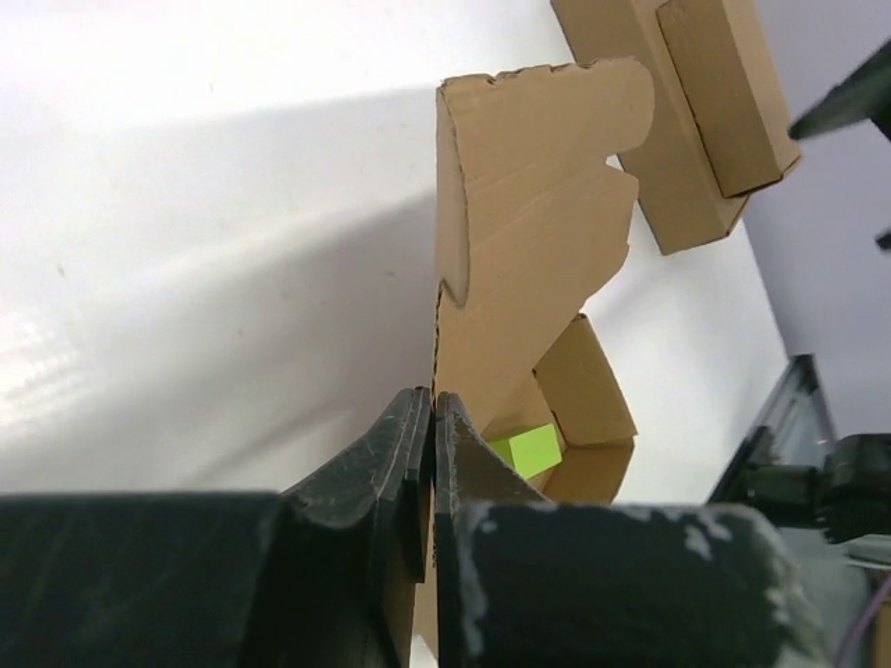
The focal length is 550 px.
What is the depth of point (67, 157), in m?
0.206
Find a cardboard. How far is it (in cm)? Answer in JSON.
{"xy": [716, 41], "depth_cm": 45.8}
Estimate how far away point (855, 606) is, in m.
0.747
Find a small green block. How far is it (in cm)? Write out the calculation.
Position in the image: (531, 451)
Edges: (521, 434), (534, 475)
Apparent span = √((534 − 521)² + (475 − 434)²) = 43 px
Actual span ≈ 2.5 cm
Distance = focal length × actual span ÷ apparent span = 550 × 2.5 ÷ 43 = 32.0 cm
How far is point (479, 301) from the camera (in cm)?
17.7
